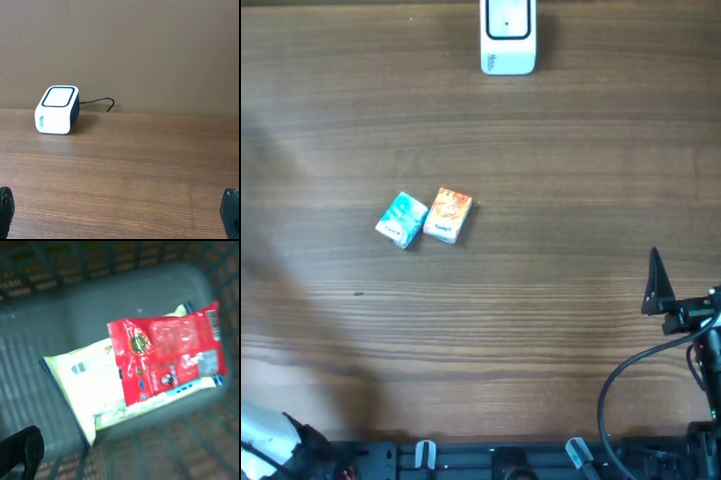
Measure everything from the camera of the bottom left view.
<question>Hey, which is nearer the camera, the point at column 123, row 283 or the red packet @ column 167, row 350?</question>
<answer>The red packet @ column 167, row 350</answer>
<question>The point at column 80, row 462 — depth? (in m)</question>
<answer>About 0.279 m</answer>
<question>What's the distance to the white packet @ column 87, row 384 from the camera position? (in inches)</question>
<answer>About 11.5 in</answer>
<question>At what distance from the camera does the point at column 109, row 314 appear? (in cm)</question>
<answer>About 33.0 cm</answer>
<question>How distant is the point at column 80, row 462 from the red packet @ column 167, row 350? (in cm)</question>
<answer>About 18.0 cm</answer>
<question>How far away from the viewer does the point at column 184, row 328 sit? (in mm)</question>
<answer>About 279 mm</answer>
